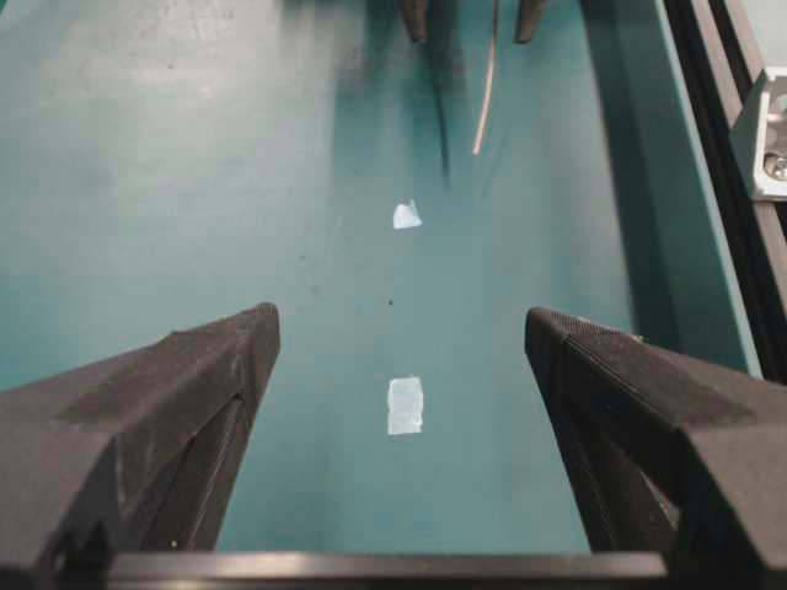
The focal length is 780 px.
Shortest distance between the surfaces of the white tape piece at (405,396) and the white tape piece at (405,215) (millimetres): 57
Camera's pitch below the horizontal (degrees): 56
